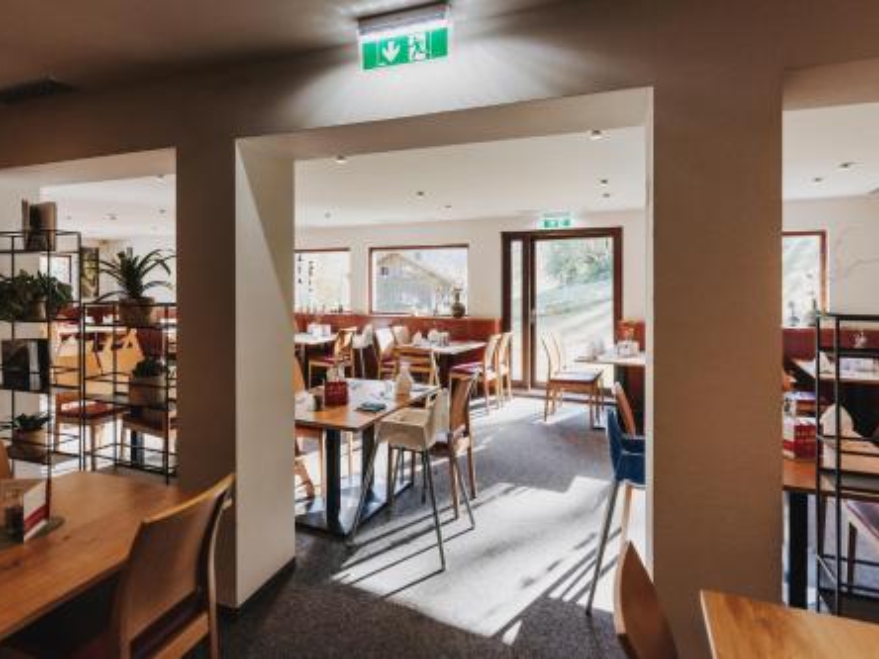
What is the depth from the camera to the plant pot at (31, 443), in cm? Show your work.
Edges: (9, 446), (48, 446)
Physical span parallel to the image plane ≈ 20.0 cm
Span in pixels = 48 - 9 = 39 px
Focal length ≈ 520 px
Distance from the camera = focal length * physical span / span in pixels = 520 * 20.0 / 39 = 266.7 cm
